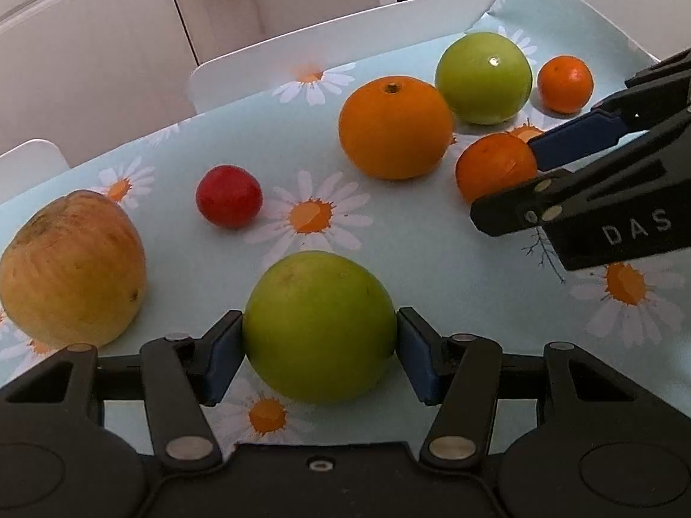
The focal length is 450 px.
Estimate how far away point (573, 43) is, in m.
0.265
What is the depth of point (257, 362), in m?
0.134
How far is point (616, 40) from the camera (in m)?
0.230
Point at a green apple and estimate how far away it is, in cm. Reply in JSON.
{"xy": [319, 318], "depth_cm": 12.5}
